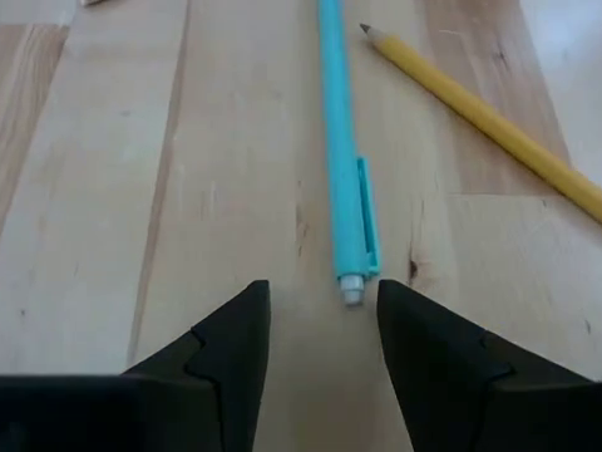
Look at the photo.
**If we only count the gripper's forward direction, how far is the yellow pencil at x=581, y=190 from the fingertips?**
2.3 centimetres

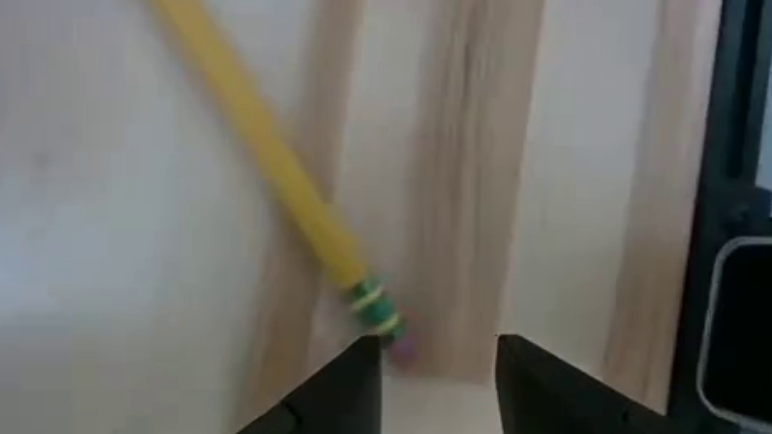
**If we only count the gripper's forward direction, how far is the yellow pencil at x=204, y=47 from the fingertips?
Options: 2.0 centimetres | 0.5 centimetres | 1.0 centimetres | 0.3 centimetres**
2.0 centimetres

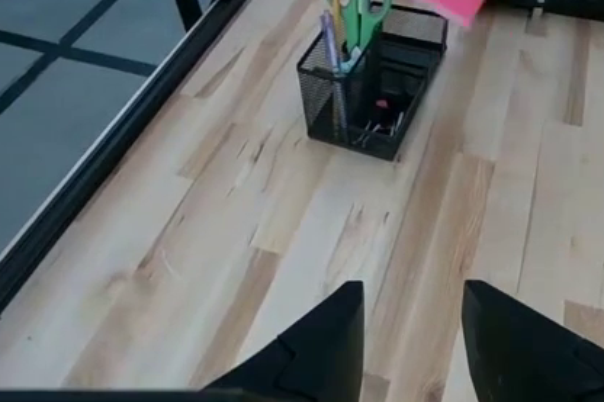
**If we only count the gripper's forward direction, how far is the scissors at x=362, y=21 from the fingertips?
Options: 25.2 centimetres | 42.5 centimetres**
42.5 centimetres

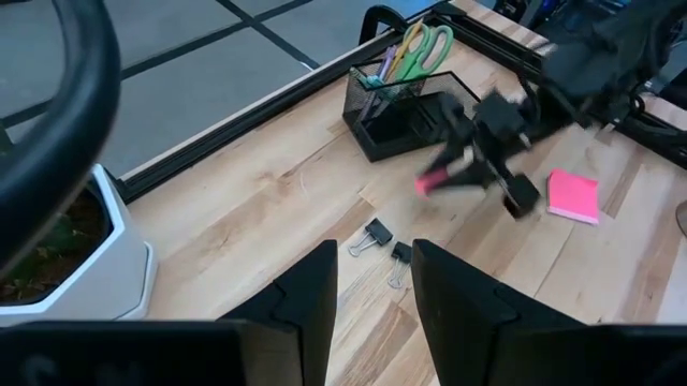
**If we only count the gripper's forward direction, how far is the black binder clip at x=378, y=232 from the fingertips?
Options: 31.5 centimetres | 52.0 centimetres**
31.5 centimetres

